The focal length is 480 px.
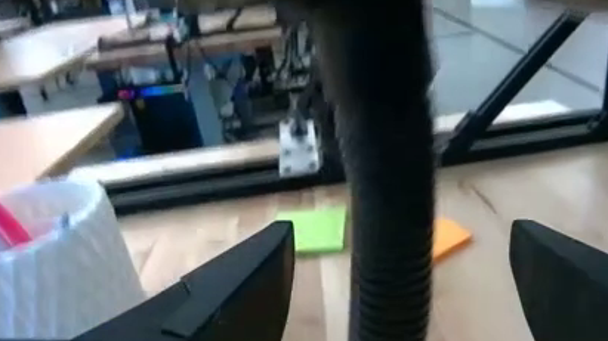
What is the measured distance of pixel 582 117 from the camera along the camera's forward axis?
593mm

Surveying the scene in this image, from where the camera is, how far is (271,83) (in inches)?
121.57

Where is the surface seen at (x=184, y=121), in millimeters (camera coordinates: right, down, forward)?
(-517, -216, 2183)

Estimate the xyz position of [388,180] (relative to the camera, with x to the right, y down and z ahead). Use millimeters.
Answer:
(15, 2, 85)

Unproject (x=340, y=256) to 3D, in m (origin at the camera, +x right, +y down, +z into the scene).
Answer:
(0.036, 0.081, 0.456)

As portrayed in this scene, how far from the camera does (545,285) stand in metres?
0.086

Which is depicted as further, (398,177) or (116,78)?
(116,78)

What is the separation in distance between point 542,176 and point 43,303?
485mm

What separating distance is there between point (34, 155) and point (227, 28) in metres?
1.225

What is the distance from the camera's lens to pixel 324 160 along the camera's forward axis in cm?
60.7

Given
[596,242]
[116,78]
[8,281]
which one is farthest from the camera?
[116,78]

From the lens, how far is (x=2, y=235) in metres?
0.373

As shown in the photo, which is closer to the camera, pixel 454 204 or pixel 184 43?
pixel 454 204

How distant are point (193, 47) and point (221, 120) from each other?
15.05 inches

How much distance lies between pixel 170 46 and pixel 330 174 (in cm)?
147.1

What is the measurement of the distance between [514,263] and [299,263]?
1.203ft

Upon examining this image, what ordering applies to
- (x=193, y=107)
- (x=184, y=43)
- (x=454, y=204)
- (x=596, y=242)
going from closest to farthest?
(x=596, y=242)
(x=454, y=204)
(x=184, y=43)
(x=193, y=107)

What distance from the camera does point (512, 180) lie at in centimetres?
52.5

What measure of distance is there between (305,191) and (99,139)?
2.015 ft

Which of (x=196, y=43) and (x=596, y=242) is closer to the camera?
(x=596, y=242)

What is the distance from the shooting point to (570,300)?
3.04 inches

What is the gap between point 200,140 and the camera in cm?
220.1

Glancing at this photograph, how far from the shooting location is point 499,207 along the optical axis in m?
0.481
